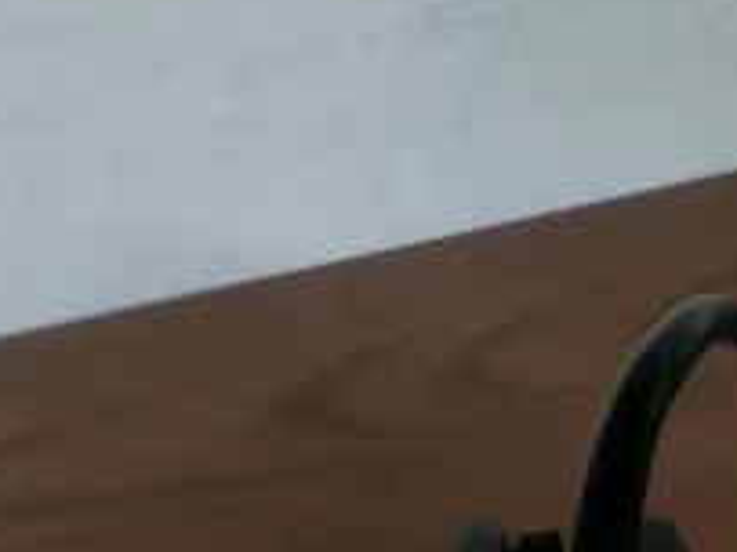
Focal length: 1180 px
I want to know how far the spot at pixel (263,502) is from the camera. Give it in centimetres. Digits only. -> 59.7
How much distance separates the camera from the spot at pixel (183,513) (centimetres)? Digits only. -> 60.2
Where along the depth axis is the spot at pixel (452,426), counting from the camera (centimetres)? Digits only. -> 60.5
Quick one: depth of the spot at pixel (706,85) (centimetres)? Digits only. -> 64.6
